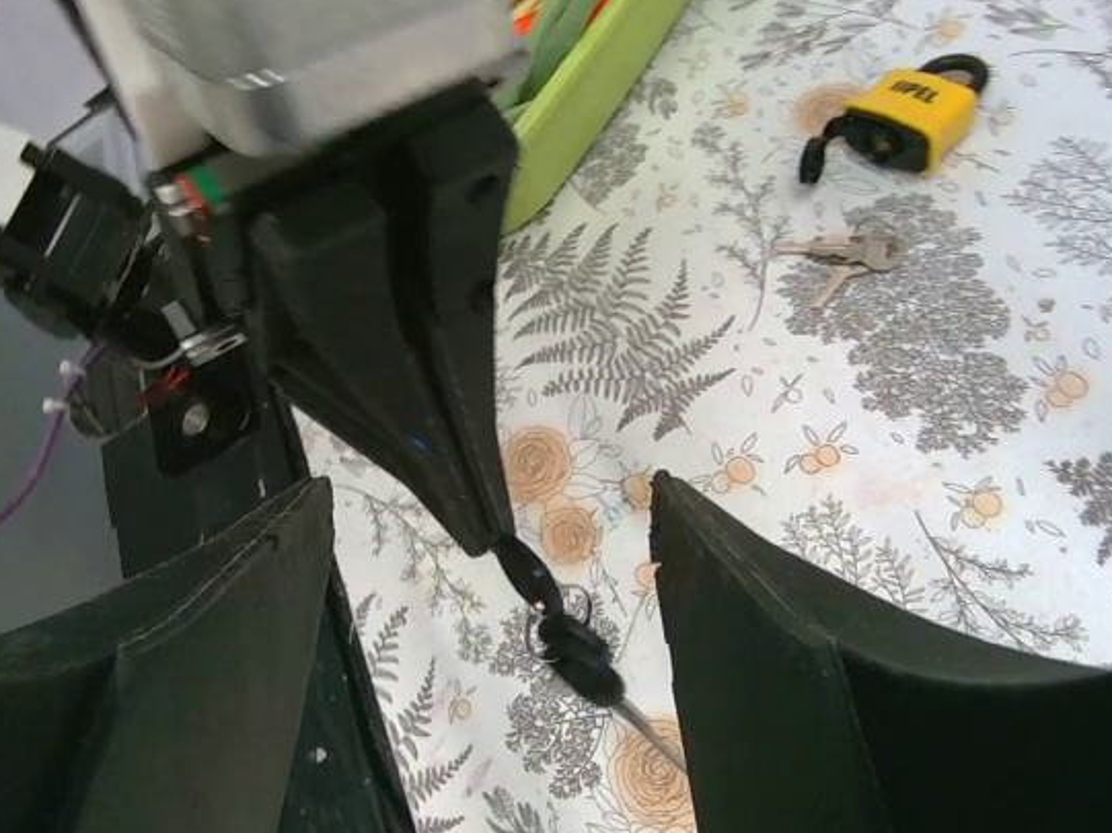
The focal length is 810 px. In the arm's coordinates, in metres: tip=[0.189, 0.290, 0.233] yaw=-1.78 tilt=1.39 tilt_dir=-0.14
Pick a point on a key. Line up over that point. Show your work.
Key: pixel (841, 272)
Where the gripper would land: (698, 676)
Offset right in the image ≈ 0.087 m
Offset up in the image ≈ 0.172 m
Image right, in the arm's axes = (cos(yaw), sin(yaw)) = (cos(-1.78), sin(-1.78)) = (-0.208, -0.978)
Image up, in the arm's axes = (-sin(yaw), cos(yaw)) = (0.978, -0.208)
Move = offset right × image right + offset up × image up = 0.087 × (-0.208, -0.978) + 0.172 × (0.978, -0.208) = (0.150, -0.121) m
Target = tip + move = (0.189, 0.290) + (0.150, -0.121) = (0.339, 0.169) m
Distance to move = √(0.150² + (-0.121)²) = 0.193 m
Already lined up (within 0.02 m)? 0.193 ≥ 0.02, so no
